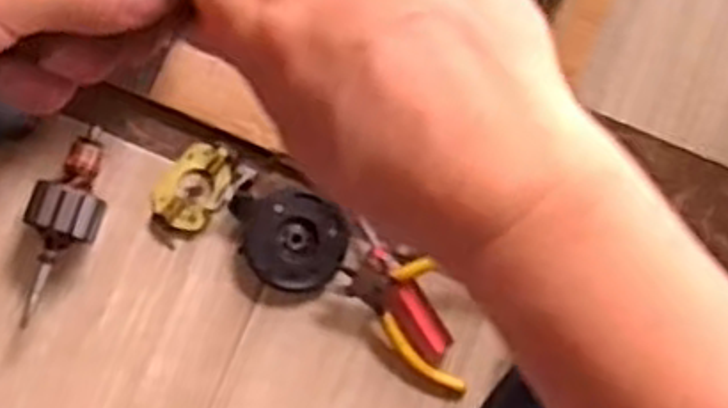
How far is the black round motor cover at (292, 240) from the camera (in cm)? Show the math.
Endpoints: (236, 236), (352, 236)
Actual size ≈ 7.9 cm
Size in pixels = 352 − 236 = 116 px
Focal length ≈ 1120 px
Depth = focal length × actual size / size in pixels = 1120 × 7.9 / 116 = 76.3 cm
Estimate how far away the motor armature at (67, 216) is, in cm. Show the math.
Endpoints: (103, 155), (19, 323)
Actual size ≈ 12.6 cm
Size in pixels = √((103 − 19)² + (323 − 155)²) = 188 px
Depth = focal length × actual size / size in pixels = 1120 × 12.6 / 188 = 75.1 cm
